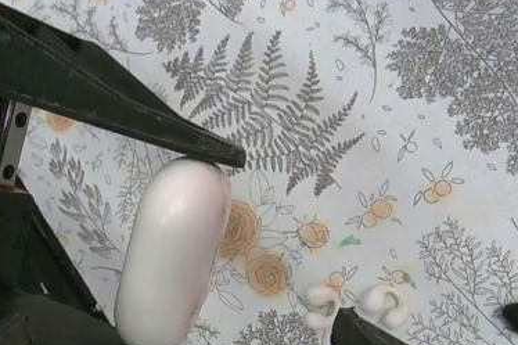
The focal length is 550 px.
The white earbud at pixel (382,298) would fall on which page of a book spread, left or right, if the image is printed mirrored?
Left.
Drag the white charging case at pixel (179,227) horizontally toward the nearest side edge of the frame. Which of its sides is at the back, right or left?
Right.
